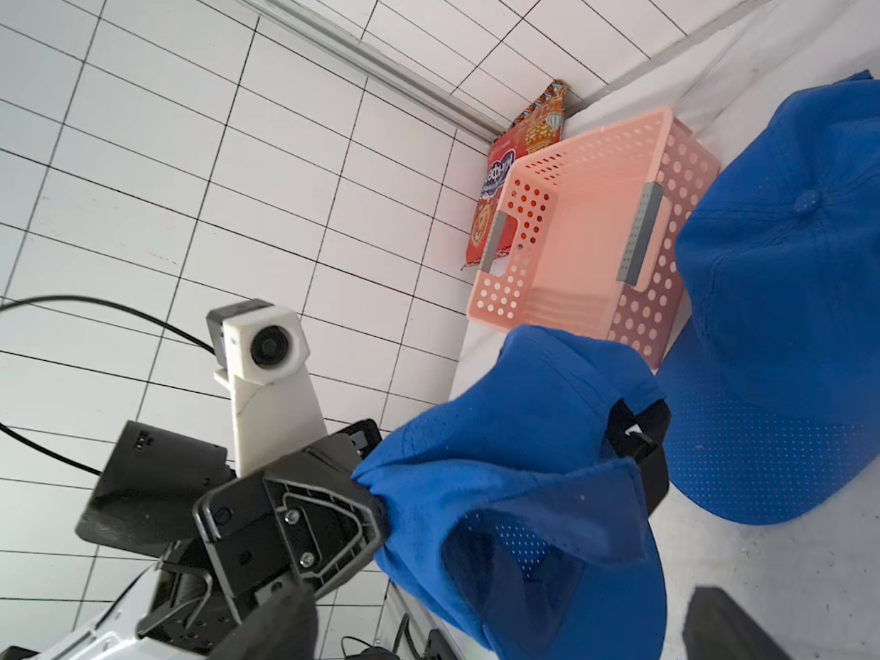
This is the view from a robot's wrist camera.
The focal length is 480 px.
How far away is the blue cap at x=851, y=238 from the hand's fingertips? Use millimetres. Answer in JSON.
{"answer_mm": 254}
